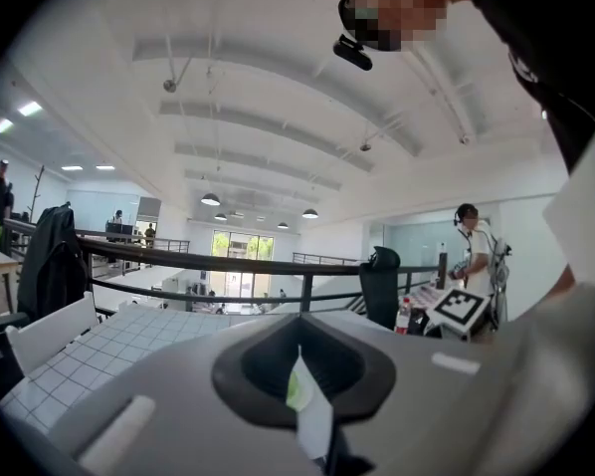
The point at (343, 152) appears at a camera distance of 3.5 m.
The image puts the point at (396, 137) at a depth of 2.4 m.
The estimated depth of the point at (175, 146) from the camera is 3.1 m.
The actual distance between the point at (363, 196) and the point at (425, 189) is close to 1.8 m.
